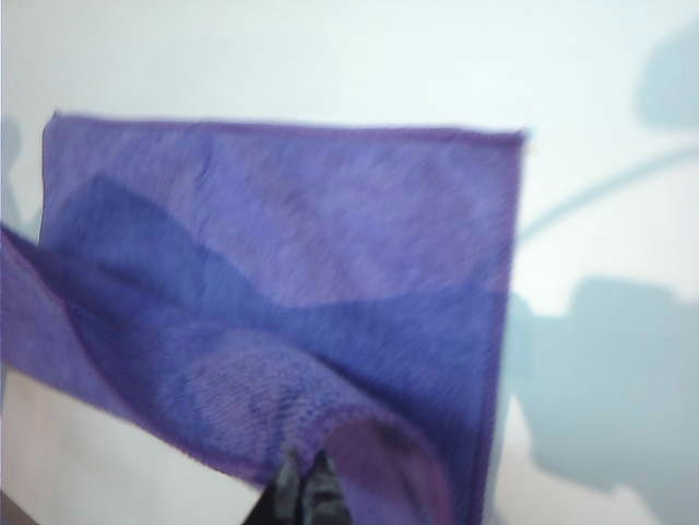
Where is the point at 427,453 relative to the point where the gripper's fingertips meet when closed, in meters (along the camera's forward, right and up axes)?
(0.068, 0.033, -0.026)

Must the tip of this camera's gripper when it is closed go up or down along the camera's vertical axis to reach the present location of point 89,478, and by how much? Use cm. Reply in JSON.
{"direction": "down", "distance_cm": 10.7}

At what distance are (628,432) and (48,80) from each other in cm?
37.0

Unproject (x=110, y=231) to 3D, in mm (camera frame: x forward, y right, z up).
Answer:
(242, -119, 14)

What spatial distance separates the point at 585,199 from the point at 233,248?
12.9cm

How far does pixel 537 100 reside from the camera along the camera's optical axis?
157 mm

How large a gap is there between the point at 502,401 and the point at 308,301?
77 mm

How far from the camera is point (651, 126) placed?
0.463 ft

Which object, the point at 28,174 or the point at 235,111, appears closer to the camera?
the point at 235,111

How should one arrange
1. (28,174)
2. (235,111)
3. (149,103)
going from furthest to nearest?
(28,174) → (149,103) → (235,111)

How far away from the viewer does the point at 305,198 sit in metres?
0.177

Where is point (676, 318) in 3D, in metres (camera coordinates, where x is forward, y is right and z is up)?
(0.141, 0.091, -0.016)

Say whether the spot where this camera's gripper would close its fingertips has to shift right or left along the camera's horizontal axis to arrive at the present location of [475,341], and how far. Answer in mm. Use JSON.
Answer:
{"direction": "right", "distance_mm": 45}

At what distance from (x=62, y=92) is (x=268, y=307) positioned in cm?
22.9

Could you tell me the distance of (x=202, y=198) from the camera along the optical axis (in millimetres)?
208

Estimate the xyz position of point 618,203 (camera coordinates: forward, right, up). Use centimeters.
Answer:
(14.7, 7.8, 1.7)

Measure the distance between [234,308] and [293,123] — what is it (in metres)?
0.082

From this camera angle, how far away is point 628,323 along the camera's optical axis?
0.148 meters

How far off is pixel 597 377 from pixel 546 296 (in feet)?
0.094

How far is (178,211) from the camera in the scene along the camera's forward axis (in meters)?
0.215

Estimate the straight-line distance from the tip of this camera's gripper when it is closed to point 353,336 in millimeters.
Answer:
75

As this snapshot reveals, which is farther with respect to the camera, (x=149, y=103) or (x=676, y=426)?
(x=149, y=103)

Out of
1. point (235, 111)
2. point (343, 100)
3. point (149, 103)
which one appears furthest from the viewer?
point (149, 103)

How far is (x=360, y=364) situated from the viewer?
16.8 centimetres

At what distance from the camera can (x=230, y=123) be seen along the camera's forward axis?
23.0 centimetres

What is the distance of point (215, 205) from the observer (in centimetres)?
20.4

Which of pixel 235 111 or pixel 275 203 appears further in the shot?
pixel 235 111
